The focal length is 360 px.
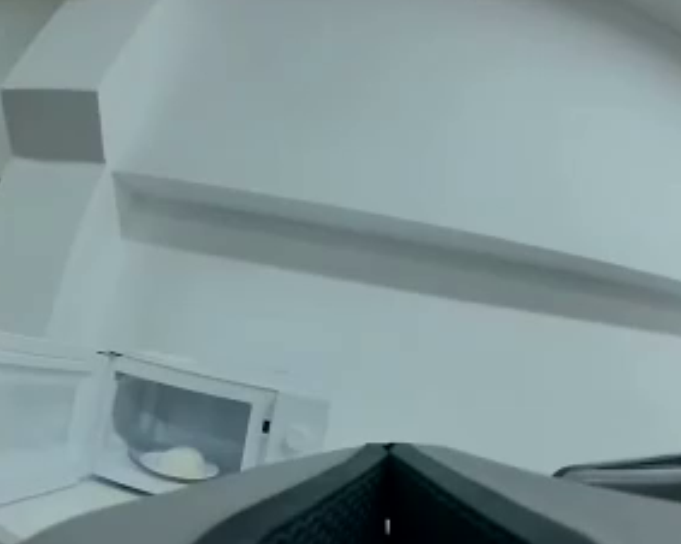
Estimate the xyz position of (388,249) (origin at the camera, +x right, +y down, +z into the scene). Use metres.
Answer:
(0.146, -0.071, 1.102)

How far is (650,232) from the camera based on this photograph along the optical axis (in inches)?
38.62

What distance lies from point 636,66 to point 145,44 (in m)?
2.034

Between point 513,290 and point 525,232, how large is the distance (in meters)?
0.208

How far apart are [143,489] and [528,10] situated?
2100mm

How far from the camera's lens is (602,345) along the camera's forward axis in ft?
3.342

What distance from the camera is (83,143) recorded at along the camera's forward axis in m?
0.926

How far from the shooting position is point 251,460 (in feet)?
2.000

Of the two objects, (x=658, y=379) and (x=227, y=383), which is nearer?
(x=227, y=383)

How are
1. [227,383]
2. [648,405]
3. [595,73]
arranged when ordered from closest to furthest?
[227,383] → [648,405] → [595,73]

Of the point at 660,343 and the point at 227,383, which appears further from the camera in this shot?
the point at 660,343

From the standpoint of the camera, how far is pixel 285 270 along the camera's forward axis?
1.075m

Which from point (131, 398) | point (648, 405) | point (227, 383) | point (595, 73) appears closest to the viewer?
point (227, 383)

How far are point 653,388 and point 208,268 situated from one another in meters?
1.555

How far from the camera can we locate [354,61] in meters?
1.122

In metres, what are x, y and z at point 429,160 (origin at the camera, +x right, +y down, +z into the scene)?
(0.257, -0.332, 1.016)

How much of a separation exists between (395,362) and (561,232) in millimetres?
637

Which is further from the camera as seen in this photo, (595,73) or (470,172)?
(595,73)

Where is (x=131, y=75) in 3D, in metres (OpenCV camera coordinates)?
(-0.637, -0.575, 0.951)

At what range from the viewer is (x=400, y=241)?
3.633ft

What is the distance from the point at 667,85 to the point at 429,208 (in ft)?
5.066

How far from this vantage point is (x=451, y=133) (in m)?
1.049

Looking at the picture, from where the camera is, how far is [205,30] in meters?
1.154
